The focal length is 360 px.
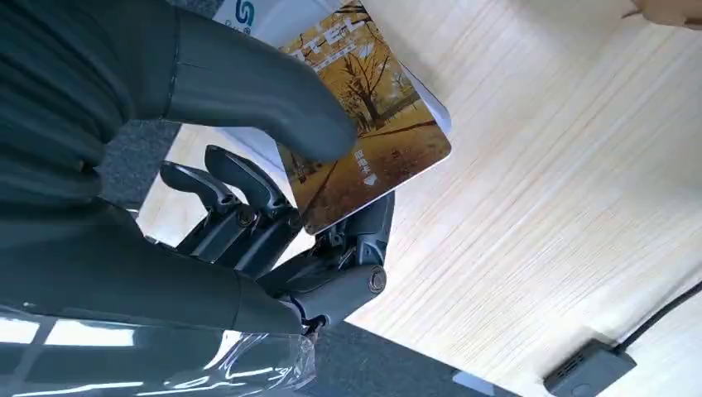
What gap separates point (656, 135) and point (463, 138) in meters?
0.134

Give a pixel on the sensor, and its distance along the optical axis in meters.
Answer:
[589, 375], 0.335 meters

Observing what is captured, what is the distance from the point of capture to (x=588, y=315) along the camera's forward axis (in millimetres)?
320

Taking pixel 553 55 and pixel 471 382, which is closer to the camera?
pixel 553 55

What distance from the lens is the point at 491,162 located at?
0.234 metres

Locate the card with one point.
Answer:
(372, 125)

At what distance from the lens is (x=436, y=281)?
0.282m

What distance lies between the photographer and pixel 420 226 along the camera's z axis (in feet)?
0.833

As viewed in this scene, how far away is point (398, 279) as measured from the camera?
0.277m

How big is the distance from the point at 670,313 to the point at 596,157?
8.12 inches

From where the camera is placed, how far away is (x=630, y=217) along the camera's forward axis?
0.269 meters

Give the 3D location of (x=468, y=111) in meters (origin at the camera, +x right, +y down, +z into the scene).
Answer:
(0.070, -0.054, 0.215)

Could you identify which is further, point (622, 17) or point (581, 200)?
point (581, 200)

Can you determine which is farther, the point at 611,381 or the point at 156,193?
the point at 611,381

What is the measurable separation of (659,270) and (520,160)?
0.183 m

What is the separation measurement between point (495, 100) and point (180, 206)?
20.4 cm

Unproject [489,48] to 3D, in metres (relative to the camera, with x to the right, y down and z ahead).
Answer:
(0.077, -0.085, 0.198)

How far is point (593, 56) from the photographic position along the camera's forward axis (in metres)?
0.206

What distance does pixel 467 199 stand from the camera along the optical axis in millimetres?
247
